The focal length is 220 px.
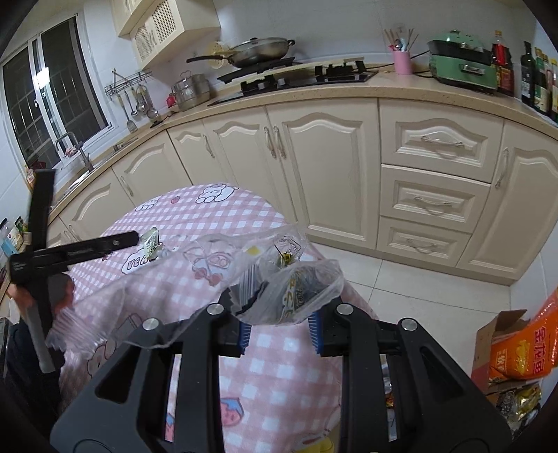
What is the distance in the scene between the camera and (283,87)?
0.693 m

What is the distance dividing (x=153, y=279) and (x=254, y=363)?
185mm

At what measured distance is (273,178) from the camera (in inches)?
37.62

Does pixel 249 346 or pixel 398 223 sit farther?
pixel 398 223

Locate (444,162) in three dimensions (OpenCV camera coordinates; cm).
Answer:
(49.4, -15.8, 49.6)

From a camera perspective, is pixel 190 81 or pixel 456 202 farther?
pixel 190 81

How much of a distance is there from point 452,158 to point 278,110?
23.55 inches

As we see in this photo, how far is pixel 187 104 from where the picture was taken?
4.301 ft

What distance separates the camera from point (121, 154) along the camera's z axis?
0.942 m

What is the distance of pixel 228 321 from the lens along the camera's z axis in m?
0.076

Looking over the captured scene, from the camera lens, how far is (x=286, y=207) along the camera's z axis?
104.9cm

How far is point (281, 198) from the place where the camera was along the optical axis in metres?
1.024

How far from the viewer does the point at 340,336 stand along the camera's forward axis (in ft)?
0.226

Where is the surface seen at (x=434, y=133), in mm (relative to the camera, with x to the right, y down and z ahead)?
(438, -230, 466)

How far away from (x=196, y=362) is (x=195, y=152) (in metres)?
1.241

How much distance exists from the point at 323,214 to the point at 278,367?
84.3cm

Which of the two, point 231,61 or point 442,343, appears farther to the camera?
point 231,61

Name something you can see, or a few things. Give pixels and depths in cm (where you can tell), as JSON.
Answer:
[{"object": "green appliance", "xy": [460, 63]}, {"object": "pan", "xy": [258, 52], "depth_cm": 79.5}, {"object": "pink utensil cup", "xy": [403, 61], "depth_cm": 62.4}, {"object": "clear plastic bag", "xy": [289, 289]}]
